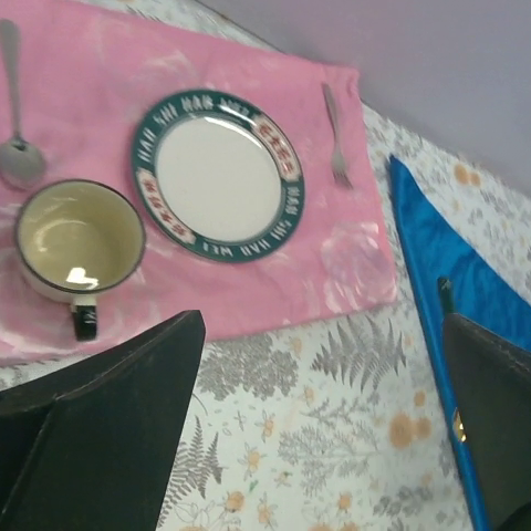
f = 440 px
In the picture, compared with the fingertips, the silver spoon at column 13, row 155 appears higher.
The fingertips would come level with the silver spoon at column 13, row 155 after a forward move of 0.234 m.
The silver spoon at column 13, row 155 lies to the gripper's left.
